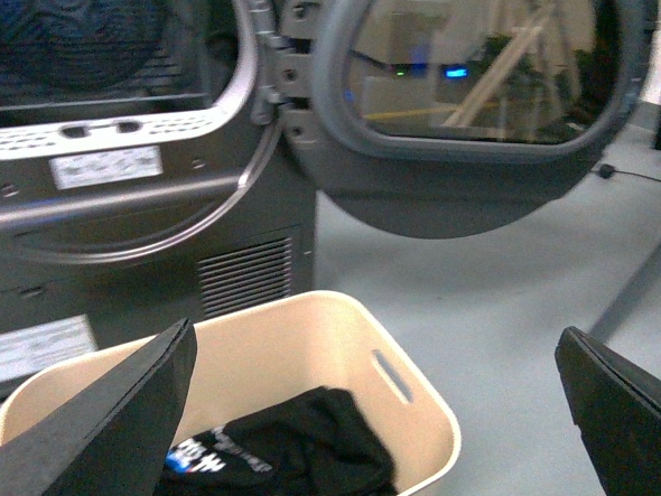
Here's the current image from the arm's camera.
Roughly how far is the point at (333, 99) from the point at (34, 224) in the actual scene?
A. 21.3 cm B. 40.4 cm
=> B. 40.4 cm
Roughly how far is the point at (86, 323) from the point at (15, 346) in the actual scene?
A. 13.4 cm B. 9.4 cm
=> B. 9.4 cm
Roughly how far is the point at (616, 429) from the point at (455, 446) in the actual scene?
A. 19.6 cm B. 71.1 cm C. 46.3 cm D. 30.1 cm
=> D. 30.1 cm
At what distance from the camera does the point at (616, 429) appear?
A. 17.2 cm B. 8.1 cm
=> B. 8.1 cm
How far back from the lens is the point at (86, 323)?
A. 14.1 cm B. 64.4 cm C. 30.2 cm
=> B. 64.4 cm
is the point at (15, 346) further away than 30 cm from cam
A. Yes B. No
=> A. Yes
